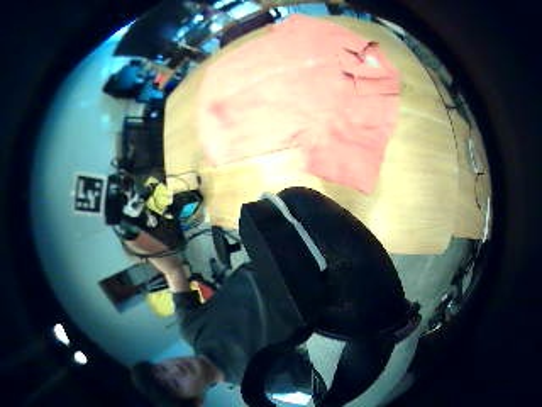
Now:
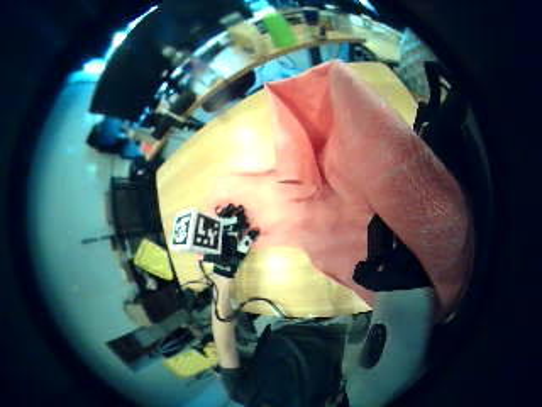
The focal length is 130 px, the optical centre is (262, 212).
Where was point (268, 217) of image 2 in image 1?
[251, 109]
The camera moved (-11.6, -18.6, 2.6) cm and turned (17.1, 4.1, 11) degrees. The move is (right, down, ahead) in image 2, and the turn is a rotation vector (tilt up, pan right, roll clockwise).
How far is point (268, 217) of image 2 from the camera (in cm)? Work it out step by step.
In image 1: (251, 109)
Lens distortion: too large to triangulate
Estimated depth ≈ 34.5 cm
